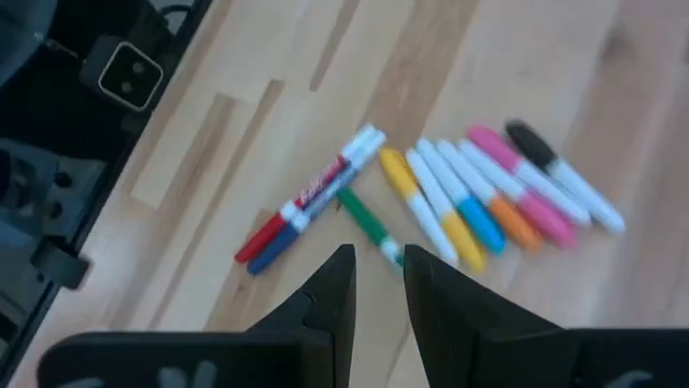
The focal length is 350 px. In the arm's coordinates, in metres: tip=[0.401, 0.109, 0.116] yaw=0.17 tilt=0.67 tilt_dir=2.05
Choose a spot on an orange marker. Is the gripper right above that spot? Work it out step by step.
Orange marker: at (520, 231)
Spot straight below the gripper: (406, 275)
Error right in the picture ~ 0.069 m
Error up in the picture ~ 0.025 m
Picture right, in the arm's axes = (cos(yaw), sin(yaw)) = (cos(0.17), sin(0.17)) = (0.986, 0.169)
Picture up, in the arm's axes = (-sin(yaw), cos(yaw)) = (-0.169, 0.986)
Move = error right * picture right + error up * picture up = 0.069 * (0.986, 0.169) + 0.025 * (-0.169, 0.986) = (0.064, 0.036) m
Target = tip + move = (0.401, 0.109) + (0.064, 0.036) = (0.465, 0.145) m
Distance to move = sqrt(0.064**2 + 0.036**2) = 0.073 m
Lined up (within 0.02 m)? 0.073 >= 0.02, so no
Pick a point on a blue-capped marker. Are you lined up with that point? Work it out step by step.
Blue-capped marker: at (489, 233)
Spot straight below the gripper: (406, 275)
Error right in the picture ~ 0.051 m
Error up in the picture ~ 0.024 m
Picture right, in the arm's axes = (cos(yaw), sin(yaw)) = (cos(0.17), sin(0.17)) = (0.986, 0.169)
Picture up, in the arm's axes = (-sin(yaw), cos(yaw)) = (-0.169, 0.986)
Move = error right * picture right + error up * picture up = 0.051 * (0.986, 0.169) + 0.024 * (-0.169, 0.986) = (0.046, 0.032) m
Target = tip + move = (0.401, 0.109) + (0.046, 0.032) = (0.447, 0.141) m
Distance to move = sqrt(0.046**2 + 0.032**2) = 0.056 m
Lined up (within 0.02 m)? 0.056 >= 0.02, so no
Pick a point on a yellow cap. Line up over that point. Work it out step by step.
Yellow cap: at (393, 162)
Spot straight below the gripper: (406, 275)
Error right in the picture ~ -0.005 m
Error up in the picture ~ 0.075 m
Picture right, in the arm's axes = (cos(yaw), sin(yaw)) = (cos(0.17), sin(0.17)) = (0.986, 0.169)
Picture up, in the arm's axes = (-sin(yaw), cos(yaw)) = (-0.169, 0.986)
Move = error right * picture right + error up * picture up = -0.005 * (0.986, 0.169) + 0.075 * (-0.169, 0.986) = (-0.018, 0.073) m
Target = tip + move = (0.401, 0.109) + (-0.018, 0.073) = (0.383, 0.182) m
Distance to move = sqrt((-0.018)**2 + 0.073**2) = 0.075 m
Lined up already (within 0.02 m)? 0.075 >= 0.02, so no
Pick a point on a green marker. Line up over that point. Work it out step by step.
Green marker: at (355, 206)
Spot straight below the gripper: (406, 275)
Error right in the picture ~ -0.032 m
Error up in the picture ~ 0.046 m
Picture right, in the arm's axes = (cos(yaw), sin(yaw)) = (cos(0.17), sin(0.17)) = (0.986, 0.169)
Picture up, in the arm's axes = (-sin(yaw), cos(yaw)) = (-0.169, 0.986)
Move = error right * picture right + error up * picture up = -0.032 * (0.986, 0.169) + 0.046 * (-0.169, 0.986) = (-0.039, 0.040) m
Target = tip + move = (0.401, 0.109) + (-0.039, 0.040) = (0.362, 0.149) m
Distance to move = sqrt((-0.039)**2 + 0.040**2) = 0.056 m
Lined up already (within 0.02 m)? 0.056 >= 0.02, so no
